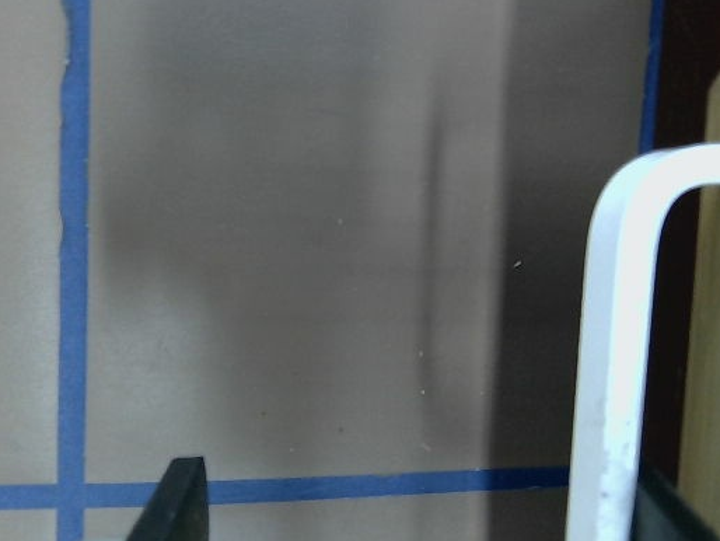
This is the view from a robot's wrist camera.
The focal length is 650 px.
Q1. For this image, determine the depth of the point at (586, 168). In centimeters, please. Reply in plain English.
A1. Roughly 28.7 centimeters.

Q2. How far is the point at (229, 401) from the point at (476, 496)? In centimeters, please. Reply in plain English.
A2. Best guess: 11.8 centimeters.

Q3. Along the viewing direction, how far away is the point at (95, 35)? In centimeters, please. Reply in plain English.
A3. Close to 23.1 centimeters.

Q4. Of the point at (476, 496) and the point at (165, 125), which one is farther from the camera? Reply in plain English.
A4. The point at (476, 496) is the more distant one.

